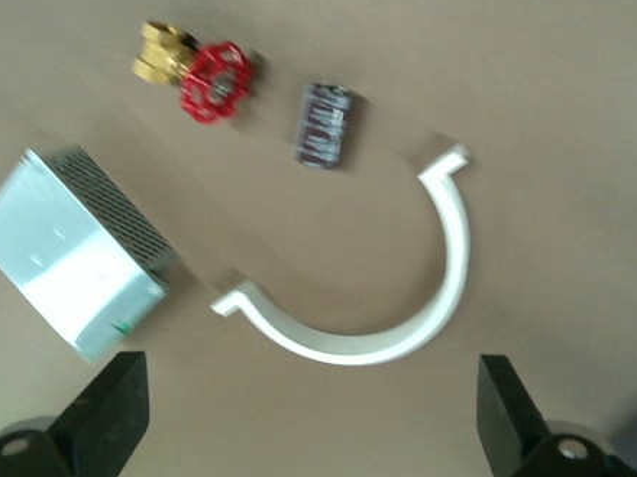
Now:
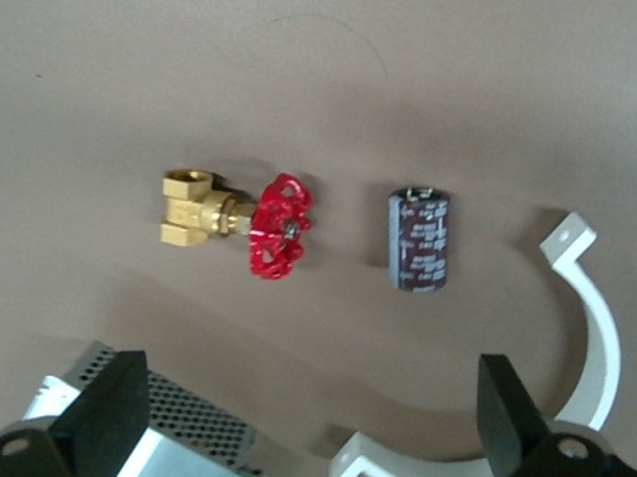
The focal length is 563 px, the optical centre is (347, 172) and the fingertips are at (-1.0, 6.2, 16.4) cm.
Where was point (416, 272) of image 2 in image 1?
[308, 148]
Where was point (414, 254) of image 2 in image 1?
[309, 132]
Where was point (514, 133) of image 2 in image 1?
[427, 63]
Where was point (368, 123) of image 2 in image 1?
[311, 24]
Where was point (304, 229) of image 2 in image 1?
[240, 94]
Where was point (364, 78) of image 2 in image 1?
out of view
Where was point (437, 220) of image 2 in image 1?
[333, 110]
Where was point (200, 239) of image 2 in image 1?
[162, 80]
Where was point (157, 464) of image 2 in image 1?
[90, 242]
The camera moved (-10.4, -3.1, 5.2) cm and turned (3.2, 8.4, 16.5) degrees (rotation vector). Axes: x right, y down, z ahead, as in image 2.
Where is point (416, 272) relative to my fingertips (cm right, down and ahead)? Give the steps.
Same point in image 1: (308, 148)
Lens distortion: small
With the camera's turn undone = (308, 148) rotated by (-3.2, -8.4, -16.5) degrees = (224, 203)
Parallax in x = 224 − 416 = -192 px
Pixels from centre = 224 − 347 = -123 px
Depth = (focal length × move right − pixels from centre × move ahead) ÷ parallax = (563 × (-10.4) − (-123) × 5.2) ÷ (-192) = (-5855.2 − (-639.6)) ÷ (-192) = -5215.6 ÷ (-192) = 27.2 cm
Right of the camera = (x − centre x) × depth ÷ focal length = (416 − 347) × 27.2 ÷ 563 = 3.3 cm
Down from the camera = (y − centre y) × depth ÷ focal length = (272 − 172) × 27.2 ÷ 563 = 4.8 cm
Offset = (right, down, depth) − fingertips = (3.3, 4.8, 27.2) − (-1.0, 6.2, 16.4) = (4.3, -1.4, 10.8) cm
Between the fingers? no
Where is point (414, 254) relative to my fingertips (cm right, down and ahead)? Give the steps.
Same point in image 1: (309, 132)
Lens distortion: small
With the camera's turn undone = (309, 132) rotated by (-3.2, -8.4, -16.5) degrees = (220, 187)
Parallax in x = 220 − 414 = -194 px
Pixels from centre = 220 − 347 = -127 px
Depth = (focal length × move right − pixels from centre × move ahead) ÷ parallax = (563 × (-10.4) − (-127) × 5.2) ÷ (-194) = (-5855.2 − (-660.4)) ÷ (-194) = -5194.8 ÷ (-194) = 26.8 cm
Right of the camera = (x − centre x) × depth ÷ focal length = (414 − 347) × 26.8 ÷ 563 = 3.2 cm
Down from the camera = (y − centre y) × depth ÷ focal length = (254 − 172) × 26.8 ÷ 563 = 3.9 cm
Offset = (right, down, depth) − fingertips = (3.2, 3.9, 26.8) − (-1.0, 6.2, 16.4) = (4.2, -2.3, 10.4) cm
Between the fingers? no
